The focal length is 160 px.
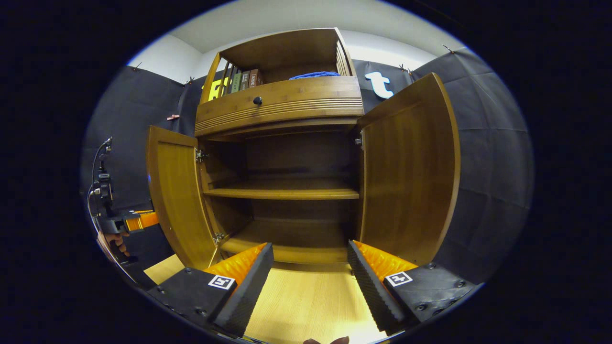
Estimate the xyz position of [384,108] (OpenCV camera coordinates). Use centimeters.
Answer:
(5.2, -5.1, 8.4)

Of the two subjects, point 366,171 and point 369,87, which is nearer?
point 366,171

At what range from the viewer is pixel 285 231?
0.28 meters

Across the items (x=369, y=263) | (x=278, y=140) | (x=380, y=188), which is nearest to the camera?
(x=369, y=263)

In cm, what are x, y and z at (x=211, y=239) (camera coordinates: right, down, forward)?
(-14.5, 10.9, 18.1)

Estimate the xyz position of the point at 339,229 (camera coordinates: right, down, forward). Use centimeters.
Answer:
(6.4, 12.0, 28.2)

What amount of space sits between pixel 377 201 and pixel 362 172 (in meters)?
0.04

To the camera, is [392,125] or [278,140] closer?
[392,125]

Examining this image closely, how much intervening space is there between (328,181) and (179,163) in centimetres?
21.6

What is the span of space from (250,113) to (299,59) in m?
0.25

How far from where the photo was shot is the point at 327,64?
0.924 feet

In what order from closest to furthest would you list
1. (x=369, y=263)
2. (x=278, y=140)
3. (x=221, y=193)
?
(x=369, y=263)
(x=221, y=193)
(x=278, y=140)

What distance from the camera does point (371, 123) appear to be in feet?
0.37

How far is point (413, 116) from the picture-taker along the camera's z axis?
0.06 m

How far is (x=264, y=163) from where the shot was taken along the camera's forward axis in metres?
0.31

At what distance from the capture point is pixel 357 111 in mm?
137

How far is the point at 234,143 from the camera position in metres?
0.26

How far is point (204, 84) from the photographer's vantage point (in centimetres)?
16.2

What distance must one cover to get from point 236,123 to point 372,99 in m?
0.38

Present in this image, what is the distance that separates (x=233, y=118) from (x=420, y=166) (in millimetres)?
187

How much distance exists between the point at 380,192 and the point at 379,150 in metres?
0.04

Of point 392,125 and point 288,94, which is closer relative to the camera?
point 392,125

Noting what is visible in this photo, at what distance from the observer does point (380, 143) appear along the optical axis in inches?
4.08
